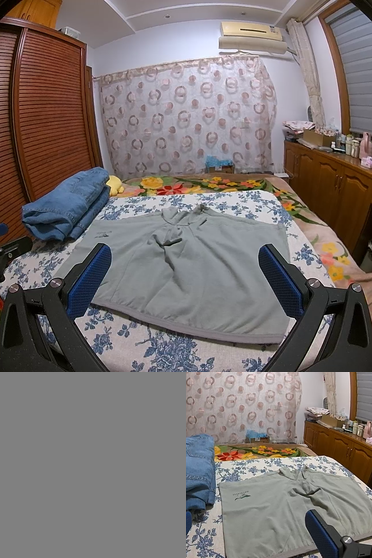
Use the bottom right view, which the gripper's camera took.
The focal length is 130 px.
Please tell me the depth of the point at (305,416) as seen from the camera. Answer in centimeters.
Around 221.0 cm.
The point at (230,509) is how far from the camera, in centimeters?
Around 26.7 cm.
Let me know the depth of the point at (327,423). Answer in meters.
Around 1.819 m.
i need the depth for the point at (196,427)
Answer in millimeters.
Around 1700 mm.
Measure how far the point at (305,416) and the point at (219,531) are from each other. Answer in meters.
Around 2.287 m.
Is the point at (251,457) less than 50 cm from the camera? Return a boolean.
False
